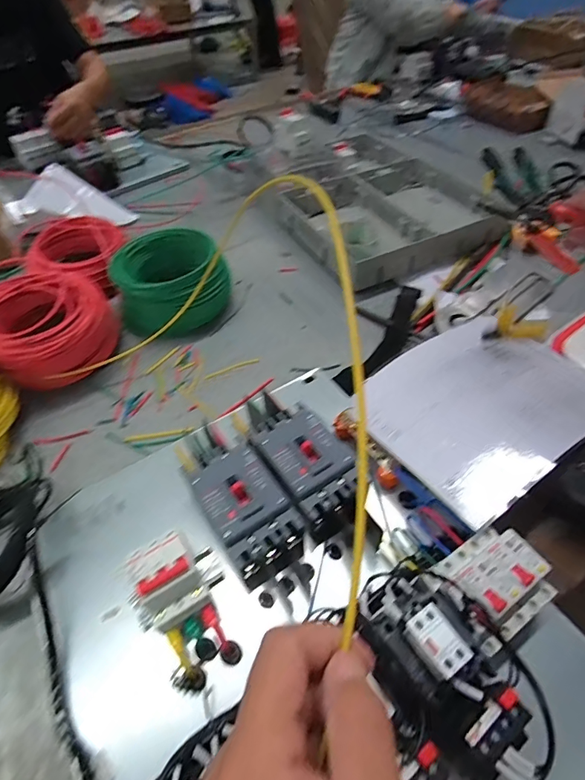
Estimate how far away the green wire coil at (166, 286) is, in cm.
73.6
